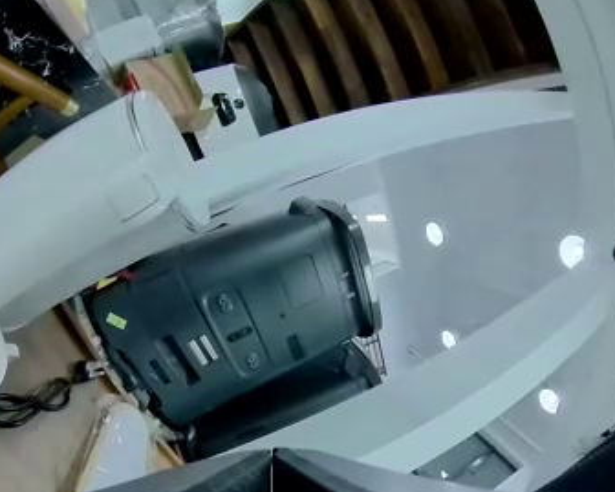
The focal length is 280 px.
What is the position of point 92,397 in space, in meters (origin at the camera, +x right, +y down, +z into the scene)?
(-0.295, 0.192, 0.269)

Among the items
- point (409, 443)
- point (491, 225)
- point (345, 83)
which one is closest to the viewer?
point (409, 443)

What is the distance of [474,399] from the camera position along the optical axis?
72.8cm

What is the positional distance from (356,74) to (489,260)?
276.8cm

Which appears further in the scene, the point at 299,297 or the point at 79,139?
the point at 299,297

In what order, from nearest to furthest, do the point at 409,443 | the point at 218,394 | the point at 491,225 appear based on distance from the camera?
the point at 409,443 → the point at 218,394 → the point at 491,225

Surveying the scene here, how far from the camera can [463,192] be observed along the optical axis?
11.206 ft

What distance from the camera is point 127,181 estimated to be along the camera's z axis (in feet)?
0.423

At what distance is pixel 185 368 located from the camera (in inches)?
31.22

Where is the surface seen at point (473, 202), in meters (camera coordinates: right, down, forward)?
(2.067, -0.626, 3.367)

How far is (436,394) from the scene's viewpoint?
772mm

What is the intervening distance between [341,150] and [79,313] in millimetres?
903

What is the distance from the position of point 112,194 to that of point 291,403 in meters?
1.204

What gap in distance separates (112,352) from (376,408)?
883 mm

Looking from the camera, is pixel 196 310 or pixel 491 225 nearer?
pixel 196 310

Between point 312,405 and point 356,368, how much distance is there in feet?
0.874

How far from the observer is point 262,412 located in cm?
106.0

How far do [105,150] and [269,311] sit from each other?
769 mm

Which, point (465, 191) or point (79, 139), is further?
point (465, 191)

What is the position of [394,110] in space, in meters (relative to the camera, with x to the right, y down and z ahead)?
(0.247, -0.392, 0.788)

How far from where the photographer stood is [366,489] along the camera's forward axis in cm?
6.0

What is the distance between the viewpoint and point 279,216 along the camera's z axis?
96.0 cm

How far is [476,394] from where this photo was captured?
0.727 m
